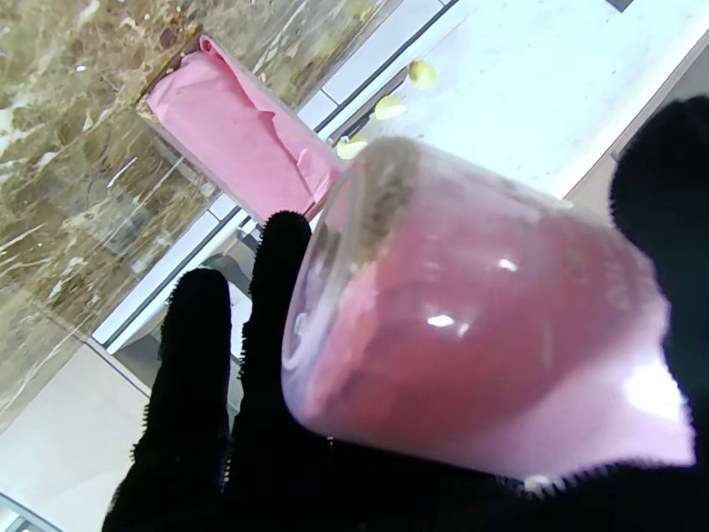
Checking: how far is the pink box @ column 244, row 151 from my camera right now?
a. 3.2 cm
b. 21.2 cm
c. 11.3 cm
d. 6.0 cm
b

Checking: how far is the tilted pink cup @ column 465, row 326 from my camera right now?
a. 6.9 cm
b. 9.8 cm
a

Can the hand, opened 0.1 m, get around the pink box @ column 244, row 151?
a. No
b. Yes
b

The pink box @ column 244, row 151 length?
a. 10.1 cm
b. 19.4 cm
a

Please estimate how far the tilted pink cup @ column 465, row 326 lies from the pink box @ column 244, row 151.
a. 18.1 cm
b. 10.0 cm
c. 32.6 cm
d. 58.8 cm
a

